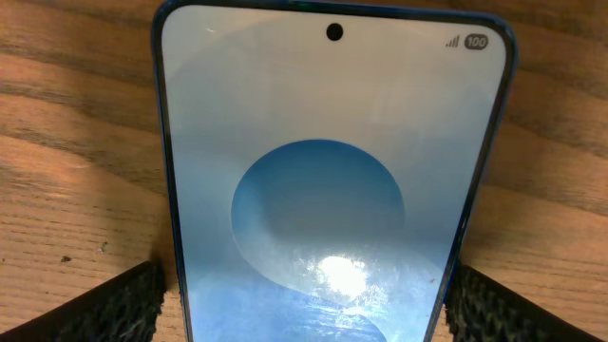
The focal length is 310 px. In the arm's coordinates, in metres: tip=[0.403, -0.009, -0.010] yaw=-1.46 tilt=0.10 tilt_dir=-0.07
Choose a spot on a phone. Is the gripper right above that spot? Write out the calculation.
Phone: pixel (332, 100)
Spot straight below the gripper: (303, 280)
Gap right in the image ≈ 0.006 m
Gap up in the image ≈ 0.056 m
Image right, in the arm's axes = (cos(yaw), sin(yaw)) = (cos(-1.46), sin(-1.46)) = (0.111, -0.994)
Image up, in the arm's axes = (-sin(yaw), cos(yaw)) = (0.994, 0.111)
Move = gap right · image right + gap up · image up = 0.006 · (0.111, -0.994) + 0.056 · (0.994, 0.111) = (0.056, 0.000) m
Goal = tip + move = (0.403, -0.009) + (0.056, 0.000) = (0.459, -0.009) m
Length of the move = √(0.056² + 0.000²) = 0.056 m
Lined up (within 0.02 m)? 0.056 ≥ 0.02, so no
